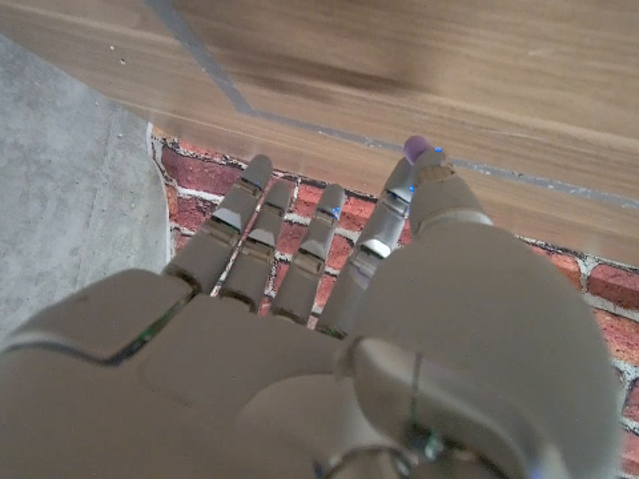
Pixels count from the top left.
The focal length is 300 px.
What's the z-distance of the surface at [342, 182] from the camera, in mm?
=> 469
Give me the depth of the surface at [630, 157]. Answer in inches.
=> 6.6
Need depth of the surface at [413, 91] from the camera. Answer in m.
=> 0.163
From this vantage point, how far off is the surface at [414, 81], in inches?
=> 6.1
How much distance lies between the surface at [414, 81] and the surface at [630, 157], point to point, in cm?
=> 12.3
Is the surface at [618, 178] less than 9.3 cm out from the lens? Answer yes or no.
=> No.
